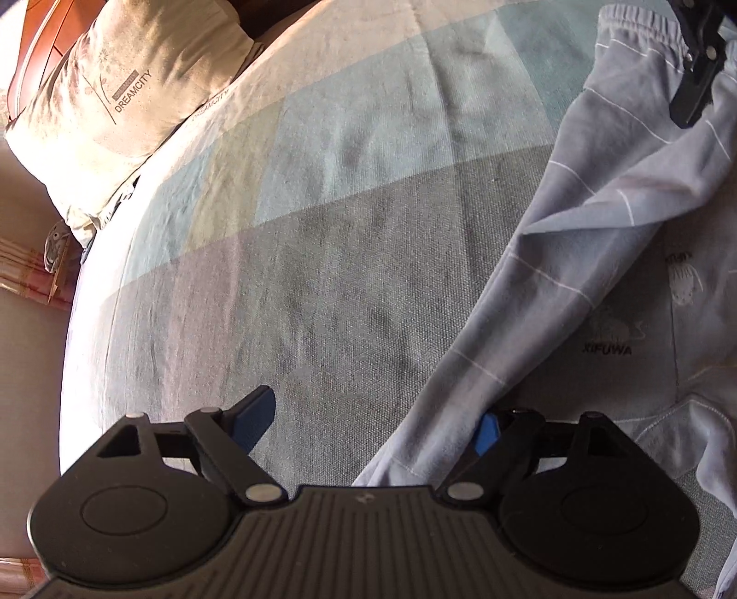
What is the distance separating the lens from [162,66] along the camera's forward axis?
370 millimetres

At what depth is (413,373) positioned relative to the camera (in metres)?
0.166

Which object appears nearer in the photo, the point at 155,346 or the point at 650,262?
the point at 650,262

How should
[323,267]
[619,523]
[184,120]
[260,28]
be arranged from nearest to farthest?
[619,523] → [323,267] → [260,28] → [184,120]

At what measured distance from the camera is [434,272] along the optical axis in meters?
0.172

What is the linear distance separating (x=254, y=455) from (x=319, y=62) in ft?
1.238

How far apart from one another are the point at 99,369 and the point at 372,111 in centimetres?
60.9

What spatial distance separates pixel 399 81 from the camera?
0.223 m

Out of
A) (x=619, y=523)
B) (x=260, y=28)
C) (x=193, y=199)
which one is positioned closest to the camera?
(x=619, y=523)

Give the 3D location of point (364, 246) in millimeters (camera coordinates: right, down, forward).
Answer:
(-2, -39, 201)

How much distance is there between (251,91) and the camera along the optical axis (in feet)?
1.223

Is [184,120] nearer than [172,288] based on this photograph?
No

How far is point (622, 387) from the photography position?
0.355 ft

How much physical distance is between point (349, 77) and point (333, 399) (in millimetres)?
270

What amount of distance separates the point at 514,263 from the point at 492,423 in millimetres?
63

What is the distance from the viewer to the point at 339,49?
0.287 meters

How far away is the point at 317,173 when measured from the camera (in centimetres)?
24.3

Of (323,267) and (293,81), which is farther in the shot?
(293,81)

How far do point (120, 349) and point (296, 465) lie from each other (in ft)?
1.289

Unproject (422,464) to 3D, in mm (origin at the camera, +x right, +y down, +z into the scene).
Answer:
(22, 60, 128)

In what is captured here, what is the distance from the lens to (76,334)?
736 millimetres

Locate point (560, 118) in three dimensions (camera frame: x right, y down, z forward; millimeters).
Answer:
(108, -108, 148)

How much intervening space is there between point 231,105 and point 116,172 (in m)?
0.423
